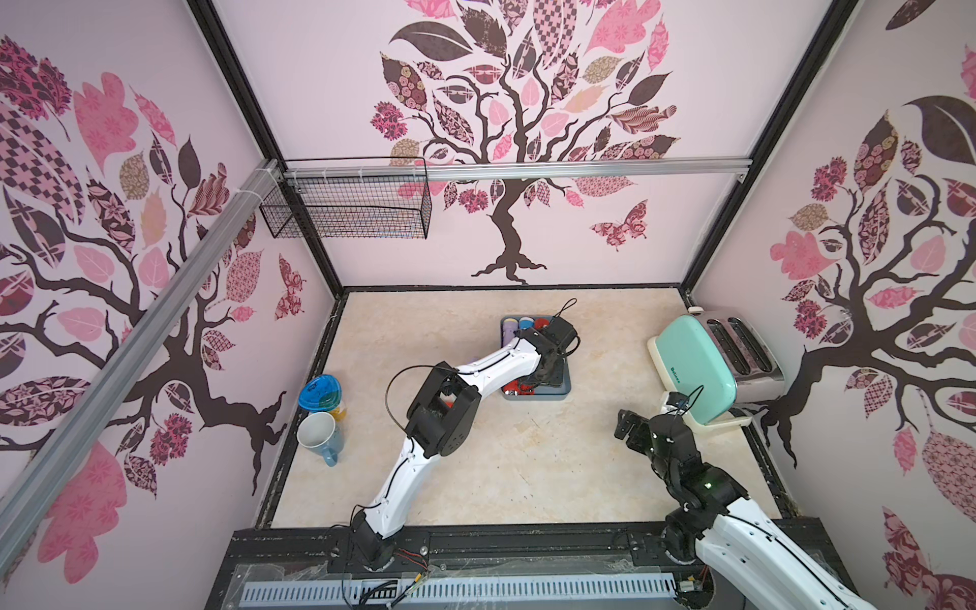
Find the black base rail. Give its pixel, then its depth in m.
(637, 548), 0.745 m
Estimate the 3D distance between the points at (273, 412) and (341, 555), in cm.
40.3
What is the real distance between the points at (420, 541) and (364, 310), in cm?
70.5
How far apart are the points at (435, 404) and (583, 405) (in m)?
0.494
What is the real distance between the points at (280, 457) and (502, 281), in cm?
81.2
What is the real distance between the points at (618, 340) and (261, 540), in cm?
101.1
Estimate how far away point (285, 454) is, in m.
0.933
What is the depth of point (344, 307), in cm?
119.8
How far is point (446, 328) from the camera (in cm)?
113.2
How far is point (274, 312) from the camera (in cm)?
94.0
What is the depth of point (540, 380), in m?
0.851
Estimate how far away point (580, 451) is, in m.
0.888
